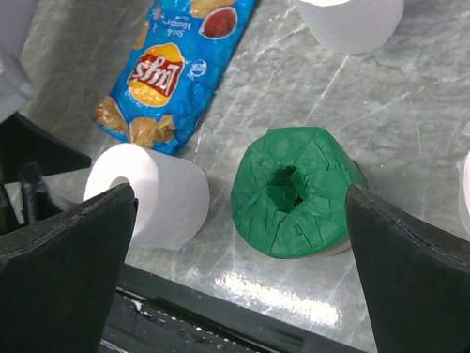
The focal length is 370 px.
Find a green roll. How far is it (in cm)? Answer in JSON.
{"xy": [295, 174], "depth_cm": 31.0}
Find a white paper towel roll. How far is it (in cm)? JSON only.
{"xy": [171, 187], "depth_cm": 40.3}
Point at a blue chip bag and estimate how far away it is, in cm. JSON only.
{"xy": [156, 103], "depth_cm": 52.2}
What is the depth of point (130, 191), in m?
0.146
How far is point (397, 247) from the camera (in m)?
0.096
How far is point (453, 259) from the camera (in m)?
0.075
